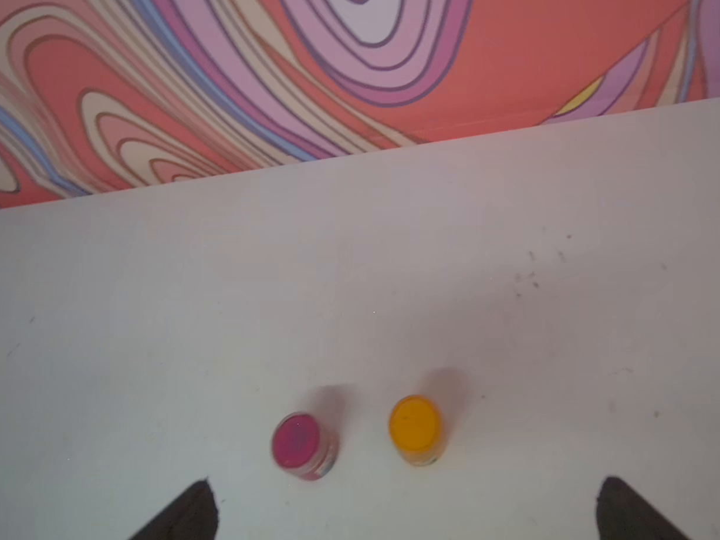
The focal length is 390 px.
Determine whether the small pink paint jar is narrower than 8.2 centimeters. True or false? True
Estimate depth: the lid @ x=415, y=419. Answer in cm. 23.6 centimeters
How wide is the lid @ x=415, y=419 where the fingers would close on it, in cm? 3.0 centimeters
